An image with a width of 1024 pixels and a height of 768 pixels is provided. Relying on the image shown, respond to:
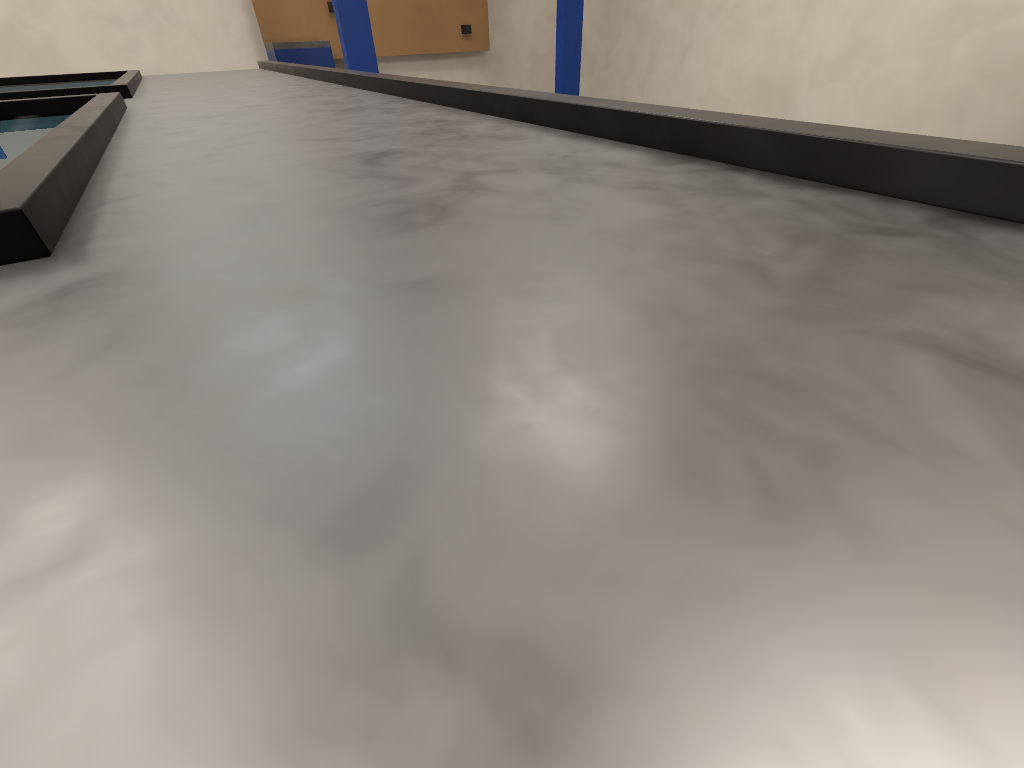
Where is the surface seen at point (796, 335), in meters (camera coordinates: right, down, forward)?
(0.108, -0.018, 0.174)

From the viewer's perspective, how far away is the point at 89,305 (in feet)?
0.701

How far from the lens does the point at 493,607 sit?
0.312 ft

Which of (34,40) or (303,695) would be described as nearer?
(303,695)

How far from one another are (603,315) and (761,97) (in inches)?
213.94

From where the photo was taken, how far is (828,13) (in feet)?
12.101

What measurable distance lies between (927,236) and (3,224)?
19.65 inches

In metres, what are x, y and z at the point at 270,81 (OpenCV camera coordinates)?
(-0.752, -0.942, 1.432)

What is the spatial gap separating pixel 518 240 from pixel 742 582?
212 millimetres

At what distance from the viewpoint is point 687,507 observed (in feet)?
0.372

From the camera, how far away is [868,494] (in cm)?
11.5

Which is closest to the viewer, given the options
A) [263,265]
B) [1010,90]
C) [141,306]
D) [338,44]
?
[141,306]

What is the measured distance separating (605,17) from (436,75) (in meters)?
2.162

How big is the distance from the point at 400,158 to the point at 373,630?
0.459 m

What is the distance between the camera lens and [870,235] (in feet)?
0.827

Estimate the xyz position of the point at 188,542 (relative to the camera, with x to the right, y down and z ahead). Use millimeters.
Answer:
(-77, 38, 110)

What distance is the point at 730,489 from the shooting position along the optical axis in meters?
0.117

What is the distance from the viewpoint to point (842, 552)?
102 mm

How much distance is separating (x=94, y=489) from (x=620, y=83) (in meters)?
6.795

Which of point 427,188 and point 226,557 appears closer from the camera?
point 226,557

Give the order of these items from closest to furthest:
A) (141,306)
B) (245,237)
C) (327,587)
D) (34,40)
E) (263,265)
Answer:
(327,587) < (141,306) < (263,265) < (245,237) < (34,40)

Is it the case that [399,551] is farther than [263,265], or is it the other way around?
[263,265]

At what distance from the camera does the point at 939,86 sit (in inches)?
129.72
